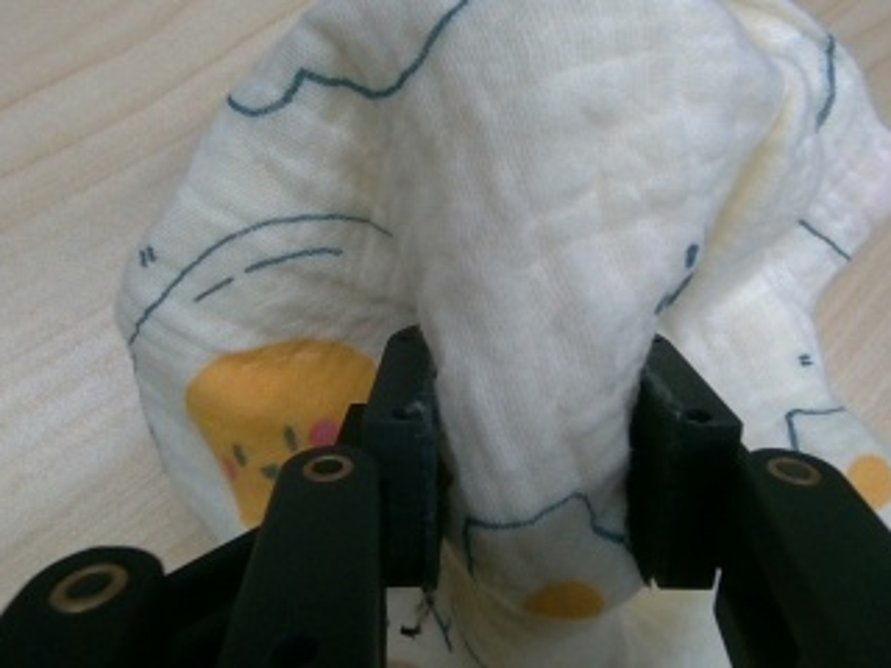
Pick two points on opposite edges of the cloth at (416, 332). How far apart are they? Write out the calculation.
Real span: about 11.5 cm
Opposite edges: (126, 332), (814, 332)
Span in pixels = 814 - 126 = 688 px
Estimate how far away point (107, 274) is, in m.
0.129
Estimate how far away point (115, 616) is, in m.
0.052
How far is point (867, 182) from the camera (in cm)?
10.9
